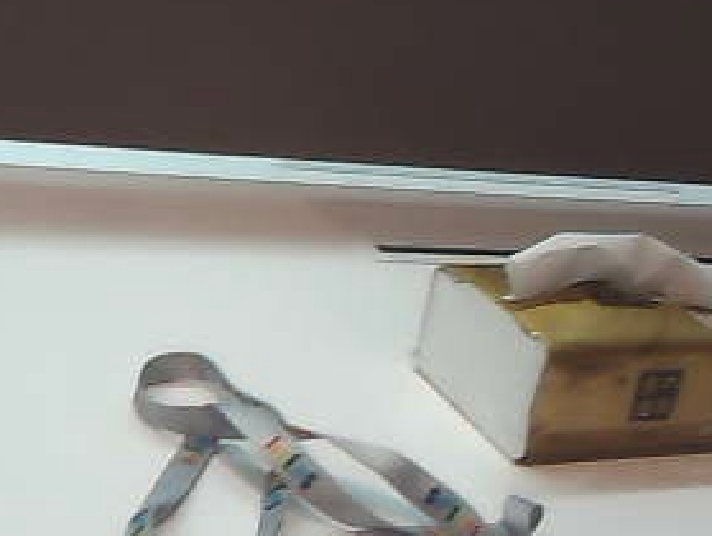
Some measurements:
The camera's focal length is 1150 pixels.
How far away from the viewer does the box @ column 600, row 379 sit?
Close to 54.6 cm.
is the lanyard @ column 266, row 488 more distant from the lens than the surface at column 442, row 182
No.
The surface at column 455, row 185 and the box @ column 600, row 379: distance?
Somewhere around 43.5 cm.
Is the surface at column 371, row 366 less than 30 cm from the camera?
No.
